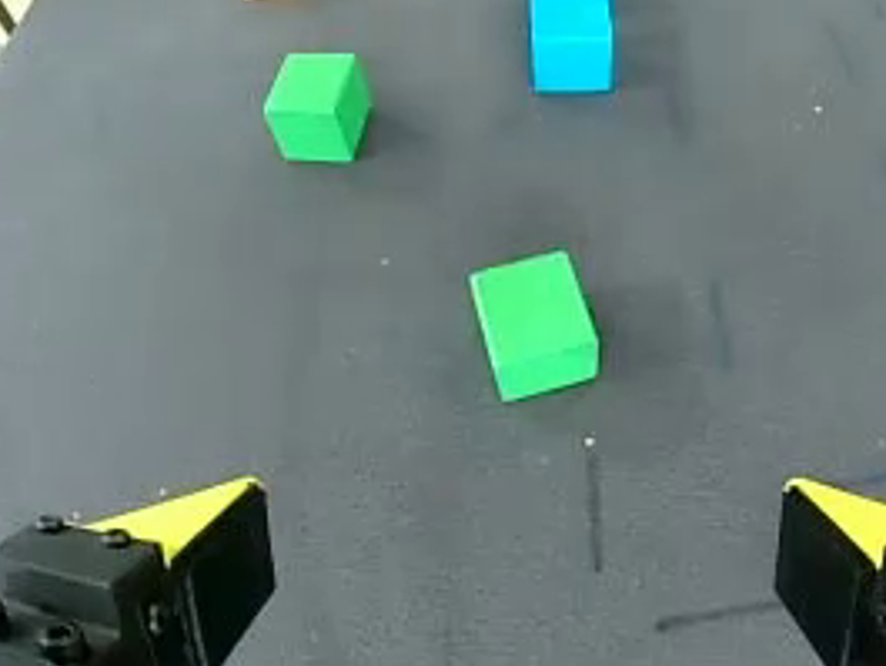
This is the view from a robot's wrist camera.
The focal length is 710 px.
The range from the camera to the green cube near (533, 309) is 19.7 cm.
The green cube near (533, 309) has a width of 2.9 cm.
